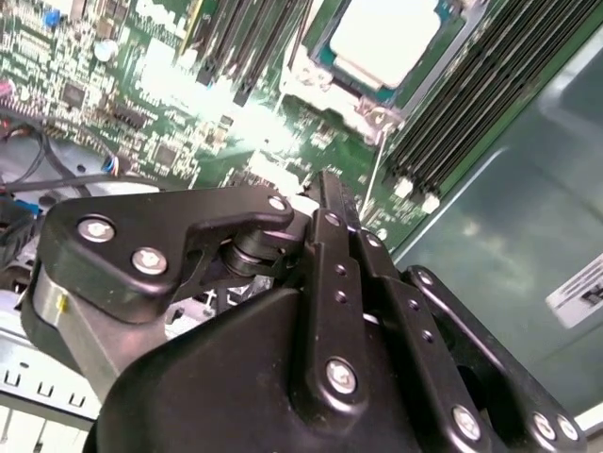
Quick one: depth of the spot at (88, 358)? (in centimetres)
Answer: 7 centimetres.
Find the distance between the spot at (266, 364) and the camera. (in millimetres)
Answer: 70 millimetres.
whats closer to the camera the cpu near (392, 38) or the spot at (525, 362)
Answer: The spot at (525, 362).
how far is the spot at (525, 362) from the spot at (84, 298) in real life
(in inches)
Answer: 6 inches.
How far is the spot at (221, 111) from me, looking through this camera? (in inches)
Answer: 8 inches.
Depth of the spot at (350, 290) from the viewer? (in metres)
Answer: 0.09 metres.
